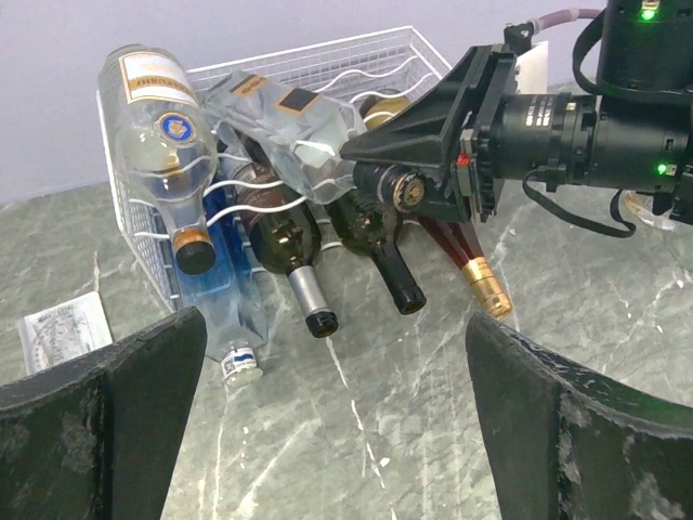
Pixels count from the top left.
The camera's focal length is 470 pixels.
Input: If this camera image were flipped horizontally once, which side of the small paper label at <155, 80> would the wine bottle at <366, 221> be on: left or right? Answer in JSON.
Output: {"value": "left"}
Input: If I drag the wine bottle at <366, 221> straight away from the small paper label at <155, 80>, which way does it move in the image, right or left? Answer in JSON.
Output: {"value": "right"}
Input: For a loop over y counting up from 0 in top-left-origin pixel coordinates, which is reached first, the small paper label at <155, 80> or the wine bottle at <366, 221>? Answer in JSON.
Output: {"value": "the small paper label"}
